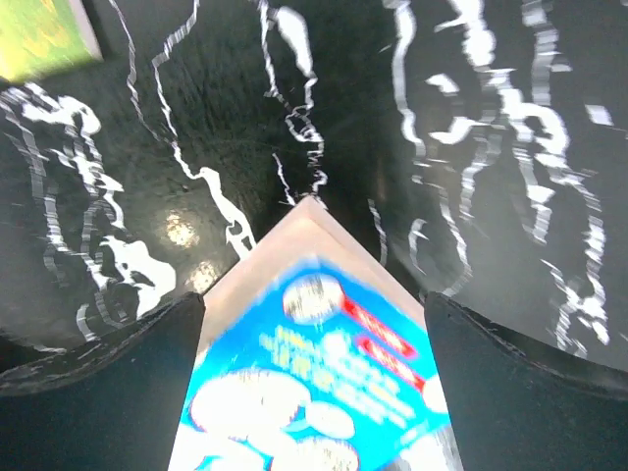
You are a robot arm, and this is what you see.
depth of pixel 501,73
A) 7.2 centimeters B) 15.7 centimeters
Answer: B)
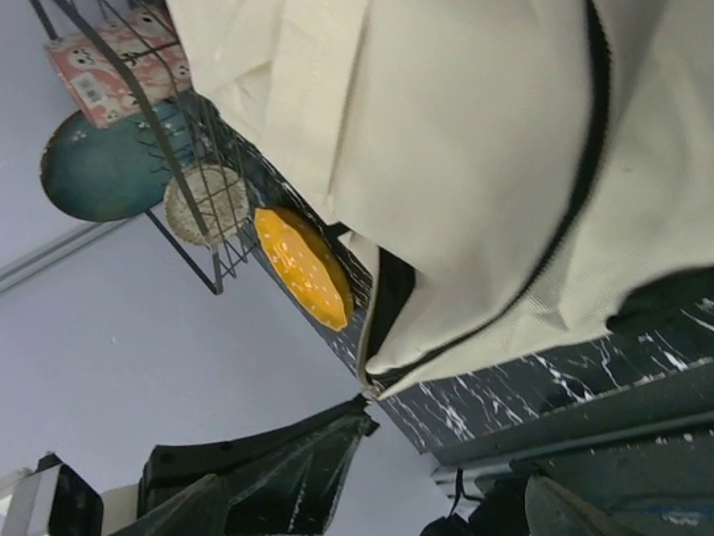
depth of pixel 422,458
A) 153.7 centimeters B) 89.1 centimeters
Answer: B)
